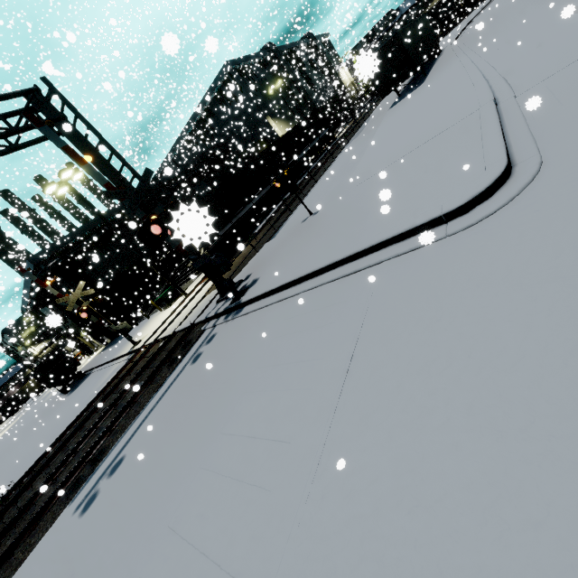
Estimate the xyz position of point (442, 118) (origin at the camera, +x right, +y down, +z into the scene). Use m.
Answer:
(5.24, -5.79, 9.83)

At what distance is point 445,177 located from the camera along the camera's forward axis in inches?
243

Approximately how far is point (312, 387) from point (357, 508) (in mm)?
1821

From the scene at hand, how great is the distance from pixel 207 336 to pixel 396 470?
8.63 metres

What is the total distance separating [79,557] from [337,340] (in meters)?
6.13

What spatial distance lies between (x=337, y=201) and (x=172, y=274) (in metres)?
25.1

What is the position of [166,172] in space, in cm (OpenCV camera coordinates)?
(-266, -252, 629)

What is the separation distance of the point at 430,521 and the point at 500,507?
1.72ft

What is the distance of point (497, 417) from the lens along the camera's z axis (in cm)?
250

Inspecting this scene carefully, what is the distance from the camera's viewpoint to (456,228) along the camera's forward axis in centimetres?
488

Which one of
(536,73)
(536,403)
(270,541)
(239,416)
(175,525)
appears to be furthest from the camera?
(536,73)

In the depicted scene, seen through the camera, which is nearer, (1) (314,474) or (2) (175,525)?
(1) (314,474)

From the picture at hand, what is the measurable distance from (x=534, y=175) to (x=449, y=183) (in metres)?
1.47

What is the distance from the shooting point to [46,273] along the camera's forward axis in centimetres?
2627

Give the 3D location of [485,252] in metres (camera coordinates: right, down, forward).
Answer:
(2.78, -0.52, 4.09)

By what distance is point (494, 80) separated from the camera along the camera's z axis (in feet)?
32.1

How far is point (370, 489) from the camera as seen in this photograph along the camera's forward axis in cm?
275

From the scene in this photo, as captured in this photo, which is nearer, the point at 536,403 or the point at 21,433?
the point at 536,403

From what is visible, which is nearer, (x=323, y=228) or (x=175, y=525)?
(x=175, y=525)

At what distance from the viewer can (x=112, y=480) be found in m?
6.77

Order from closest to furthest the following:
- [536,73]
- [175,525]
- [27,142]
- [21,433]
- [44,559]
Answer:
[175,525] < [44,559] < [536,73] < [27,142] < [21,433]

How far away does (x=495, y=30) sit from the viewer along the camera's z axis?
18109mm

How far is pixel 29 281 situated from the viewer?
29531 mm
